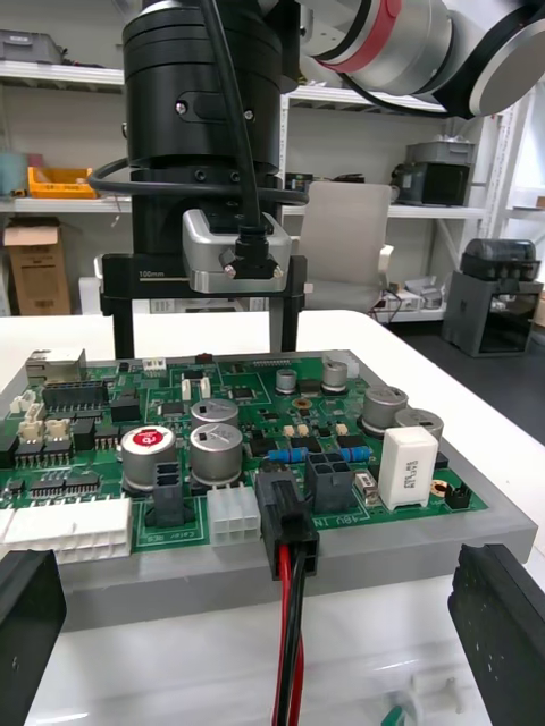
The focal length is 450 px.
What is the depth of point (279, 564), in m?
0.114
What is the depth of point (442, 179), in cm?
272.3
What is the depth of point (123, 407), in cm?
19.2
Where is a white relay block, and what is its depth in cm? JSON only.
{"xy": [408, 465], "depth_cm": 13.5}
